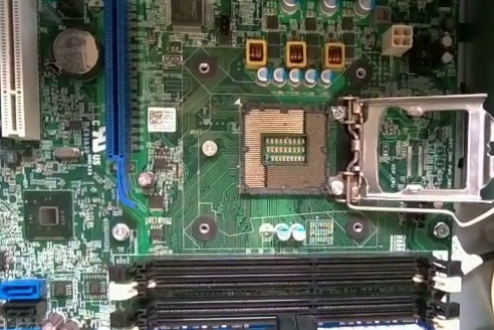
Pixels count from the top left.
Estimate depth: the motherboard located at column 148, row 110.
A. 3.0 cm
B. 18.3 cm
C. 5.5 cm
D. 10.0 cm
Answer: B
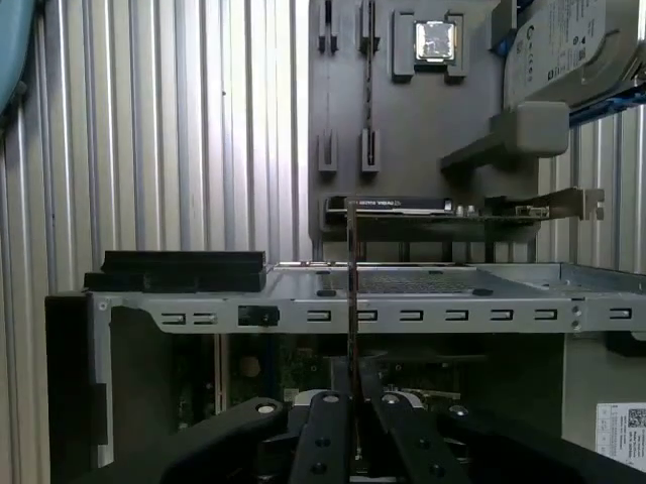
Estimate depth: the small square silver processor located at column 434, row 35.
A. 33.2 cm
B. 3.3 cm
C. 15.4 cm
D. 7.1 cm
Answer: A
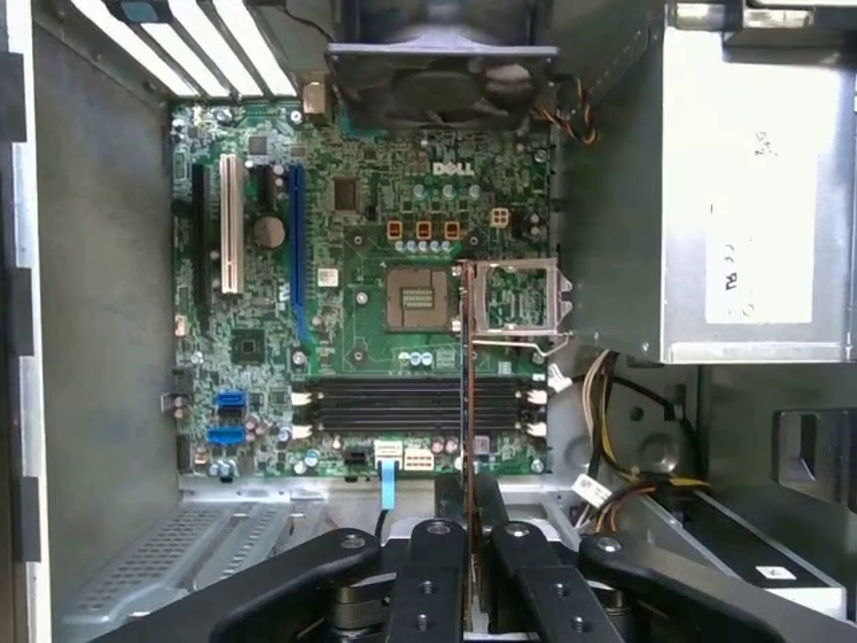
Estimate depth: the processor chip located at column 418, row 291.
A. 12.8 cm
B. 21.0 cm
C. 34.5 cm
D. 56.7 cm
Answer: C
